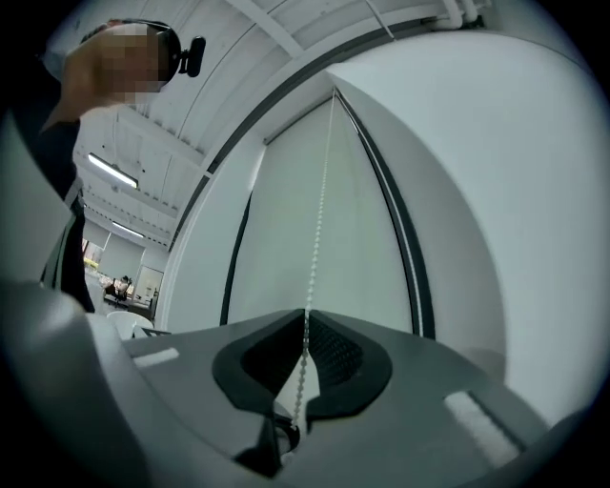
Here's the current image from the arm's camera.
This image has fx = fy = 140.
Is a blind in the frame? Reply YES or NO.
YES
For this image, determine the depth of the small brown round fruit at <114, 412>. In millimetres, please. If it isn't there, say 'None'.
None
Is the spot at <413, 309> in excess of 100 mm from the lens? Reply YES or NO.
YES
